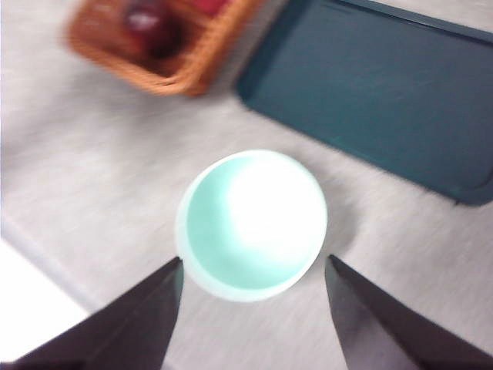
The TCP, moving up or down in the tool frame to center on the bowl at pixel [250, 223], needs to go 79 mm down.
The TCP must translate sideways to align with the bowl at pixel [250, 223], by 2 mm left.
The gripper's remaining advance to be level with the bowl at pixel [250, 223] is 183 mm.
